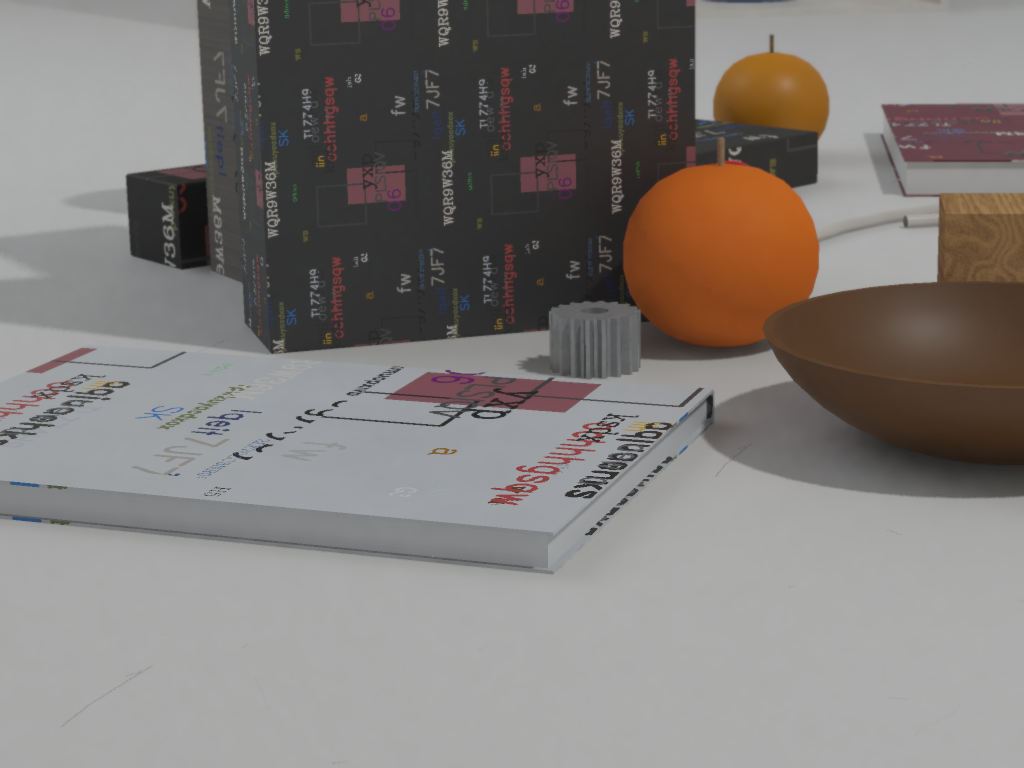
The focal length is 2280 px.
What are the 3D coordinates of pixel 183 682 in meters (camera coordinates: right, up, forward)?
(-0.076, -0.069, 0.530)

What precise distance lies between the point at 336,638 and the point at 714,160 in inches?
24.65

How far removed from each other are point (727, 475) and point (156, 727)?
235mm

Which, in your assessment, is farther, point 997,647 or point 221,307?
point 221,307

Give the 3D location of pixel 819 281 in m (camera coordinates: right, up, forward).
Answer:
(0.129, 0.043, 0.957)

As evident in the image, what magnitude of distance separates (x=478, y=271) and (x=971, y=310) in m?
0.190

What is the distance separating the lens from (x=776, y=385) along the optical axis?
2.585ft

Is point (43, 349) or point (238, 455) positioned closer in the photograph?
point (238, 455)

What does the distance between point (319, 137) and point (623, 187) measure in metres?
0.120

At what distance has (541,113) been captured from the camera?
2.809ft

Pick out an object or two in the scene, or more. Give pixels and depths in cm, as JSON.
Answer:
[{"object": "gear", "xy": [595, 339], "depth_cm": 80.0}]

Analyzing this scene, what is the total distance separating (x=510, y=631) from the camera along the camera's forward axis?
1.831 feet

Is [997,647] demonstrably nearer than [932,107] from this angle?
Yes

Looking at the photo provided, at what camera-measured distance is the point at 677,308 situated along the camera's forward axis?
819mm

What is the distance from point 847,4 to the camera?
2.169m

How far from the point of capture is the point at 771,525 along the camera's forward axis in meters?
0.636

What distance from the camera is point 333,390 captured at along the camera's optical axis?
0.746 meters

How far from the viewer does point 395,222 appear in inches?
33.46
